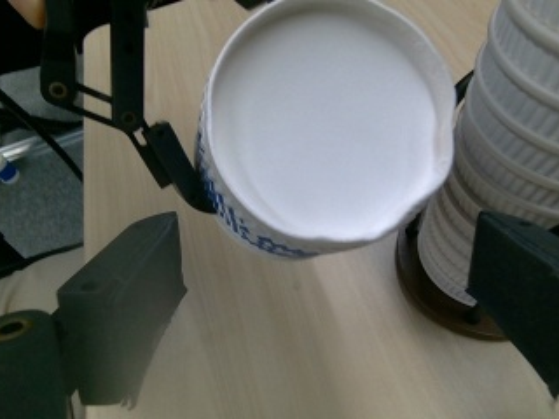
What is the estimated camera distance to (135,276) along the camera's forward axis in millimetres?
88

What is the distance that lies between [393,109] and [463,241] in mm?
132

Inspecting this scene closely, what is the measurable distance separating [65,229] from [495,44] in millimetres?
1230

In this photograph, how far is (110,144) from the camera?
36.4 centimetres

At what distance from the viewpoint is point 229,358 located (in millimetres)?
242

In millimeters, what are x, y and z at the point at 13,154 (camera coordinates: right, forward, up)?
(-916, 1328, 190)

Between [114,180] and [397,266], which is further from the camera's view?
[114,180]

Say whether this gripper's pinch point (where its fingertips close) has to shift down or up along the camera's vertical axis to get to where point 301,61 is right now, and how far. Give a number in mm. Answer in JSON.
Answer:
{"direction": "up", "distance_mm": 34}

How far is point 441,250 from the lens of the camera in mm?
207

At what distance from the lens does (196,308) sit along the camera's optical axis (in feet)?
0.864

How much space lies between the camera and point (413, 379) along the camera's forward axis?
21.9cm

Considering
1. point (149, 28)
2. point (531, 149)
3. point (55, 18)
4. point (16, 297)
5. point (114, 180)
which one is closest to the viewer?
point (55, 18)

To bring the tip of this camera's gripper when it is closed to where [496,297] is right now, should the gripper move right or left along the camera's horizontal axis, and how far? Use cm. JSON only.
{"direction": "right", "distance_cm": 5.0}

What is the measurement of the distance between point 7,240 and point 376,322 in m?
1.257

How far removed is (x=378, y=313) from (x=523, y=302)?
0.153 m

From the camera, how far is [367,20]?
2.76 inches

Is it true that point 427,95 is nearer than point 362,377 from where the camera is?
Yes

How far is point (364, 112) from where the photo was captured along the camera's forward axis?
73 millimetres

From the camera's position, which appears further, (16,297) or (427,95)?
(16,297)

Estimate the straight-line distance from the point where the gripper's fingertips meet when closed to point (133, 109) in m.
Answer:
0.067

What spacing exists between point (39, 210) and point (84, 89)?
127.0 centimetres

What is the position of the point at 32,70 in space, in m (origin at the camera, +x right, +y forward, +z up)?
(-1.001, 1.561, 0.564)

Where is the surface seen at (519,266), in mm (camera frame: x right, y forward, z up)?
(62, 96, -15)

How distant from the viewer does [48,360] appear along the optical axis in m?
0.068

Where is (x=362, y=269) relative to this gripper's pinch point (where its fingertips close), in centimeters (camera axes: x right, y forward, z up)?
(4.5, 14.7, -3.5)

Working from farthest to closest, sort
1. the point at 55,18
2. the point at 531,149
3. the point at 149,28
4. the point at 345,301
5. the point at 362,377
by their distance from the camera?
the point at 149,28
the point at 345,301
the point at 362,377
the point at 531,149
the point at 55,18

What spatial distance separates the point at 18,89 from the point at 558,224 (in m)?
1.836
